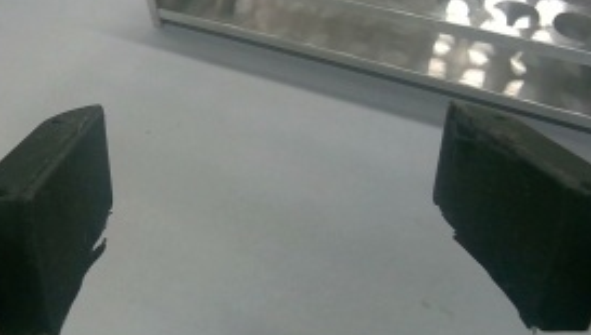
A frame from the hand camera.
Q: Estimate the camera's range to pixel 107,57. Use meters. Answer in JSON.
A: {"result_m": 0.246}
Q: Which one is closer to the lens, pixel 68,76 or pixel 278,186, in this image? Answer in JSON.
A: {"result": "pixel 278,186"}
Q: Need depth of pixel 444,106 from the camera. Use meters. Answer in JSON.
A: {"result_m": 0.228}
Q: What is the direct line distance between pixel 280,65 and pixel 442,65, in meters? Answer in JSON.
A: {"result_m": 0.078}
